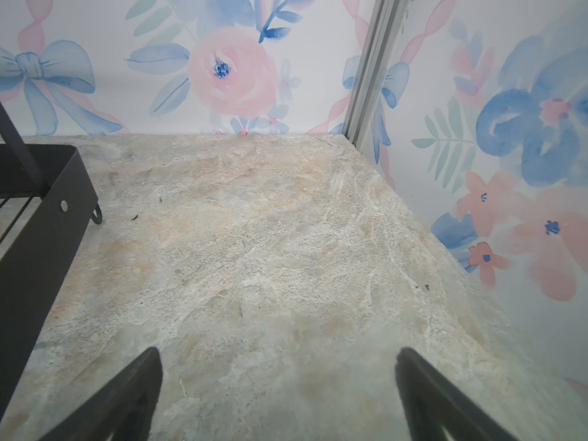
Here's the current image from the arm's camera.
Looking through the camera, the point at (x=471, y=247) is about 32.2 centimetres away.
The distance separating the point at (x=132, y=269) and the point at (x=224, y=117) is roughly 31.0 centimetres.
Between the point at (x=132, y=269) and the point at (x=363, y=237), the more distant from the lens is the point at (x=363, y=237).
Along the camera's viewing axis, the point at (x=232, y=416) is 14.9 centimetres out.
The estimated depth of the point at (x=418, y=104) from the camera is 37.9 centimetres.
The point at (x=224, y=117) lies at roughly 43.3 centimetres from the camera.
The estimated depth of the point at (x=486, y=53) from the camera is 29.0 centimetres.
